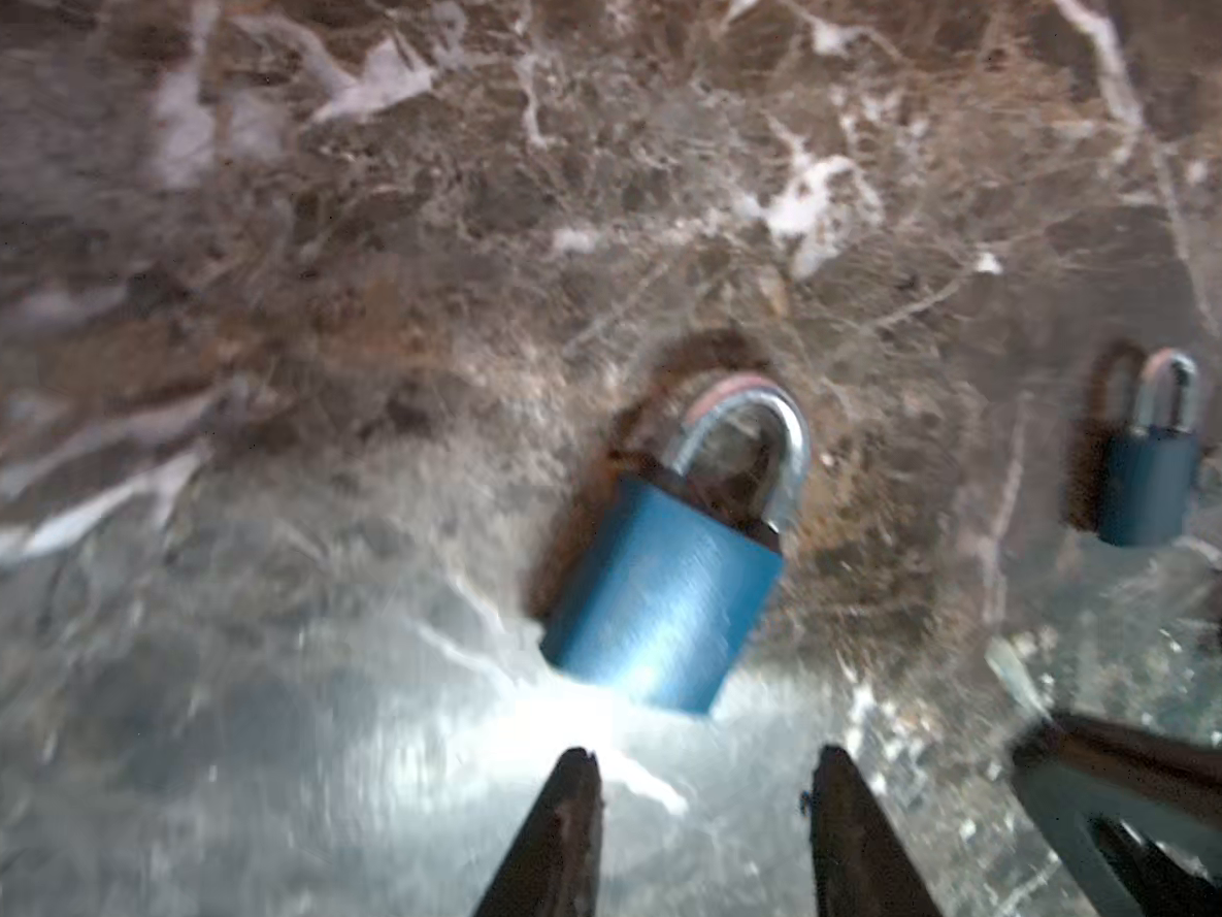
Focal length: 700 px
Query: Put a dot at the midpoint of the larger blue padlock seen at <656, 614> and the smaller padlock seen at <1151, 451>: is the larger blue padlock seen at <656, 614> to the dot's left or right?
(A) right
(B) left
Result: B
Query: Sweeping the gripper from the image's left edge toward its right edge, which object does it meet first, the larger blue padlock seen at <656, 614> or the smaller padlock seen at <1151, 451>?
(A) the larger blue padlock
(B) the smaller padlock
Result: A
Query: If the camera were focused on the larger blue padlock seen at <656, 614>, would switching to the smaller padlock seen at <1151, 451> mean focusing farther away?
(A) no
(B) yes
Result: B
